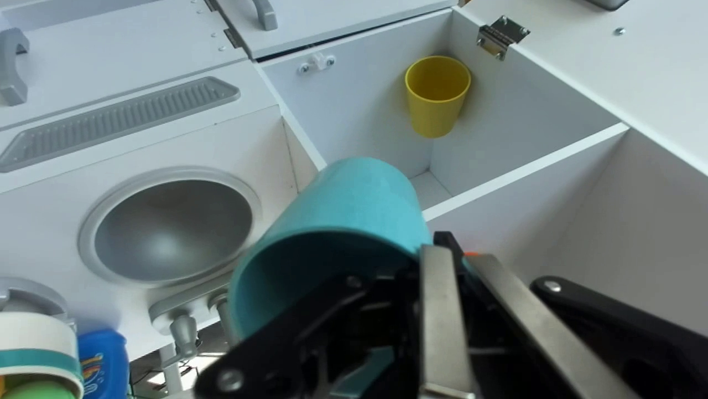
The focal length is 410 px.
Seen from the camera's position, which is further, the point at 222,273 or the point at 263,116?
the point at 222,273

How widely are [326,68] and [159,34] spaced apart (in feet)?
0.60

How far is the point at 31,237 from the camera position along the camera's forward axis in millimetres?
325

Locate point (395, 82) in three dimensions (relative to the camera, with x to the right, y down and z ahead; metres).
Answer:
(0.051, -0.150, 0.513)

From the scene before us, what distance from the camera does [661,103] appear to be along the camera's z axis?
1.113 feet

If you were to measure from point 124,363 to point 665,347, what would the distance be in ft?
1.57

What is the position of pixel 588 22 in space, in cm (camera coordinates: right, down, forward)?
(23.1, -17.8, 40.2)

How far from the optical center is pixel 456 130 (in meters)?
0.56

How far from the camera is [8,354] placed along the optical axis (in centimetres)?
30.2

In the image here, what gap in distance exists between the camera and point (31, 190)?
0.30m

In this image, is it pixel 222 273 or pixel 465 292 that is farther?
pixel 222 273

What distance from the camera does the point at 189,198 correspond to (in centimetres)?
43.3

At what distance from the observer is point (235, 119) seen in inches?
13.39

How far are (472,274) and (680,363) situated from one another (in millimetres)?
55

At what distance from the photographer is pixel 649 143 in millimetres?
328

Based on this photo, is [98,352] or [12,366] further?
[98,352]

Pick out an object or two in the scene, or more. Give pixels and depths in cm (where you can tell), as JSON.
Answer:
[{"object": "yellow cup", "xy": [437, 100]}, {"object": "blue bottle", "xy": [103, 362], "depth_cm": 41.2}, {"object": "light-blue cup", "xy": [359, 194]}]

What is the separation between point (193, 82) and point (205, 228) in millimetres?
154
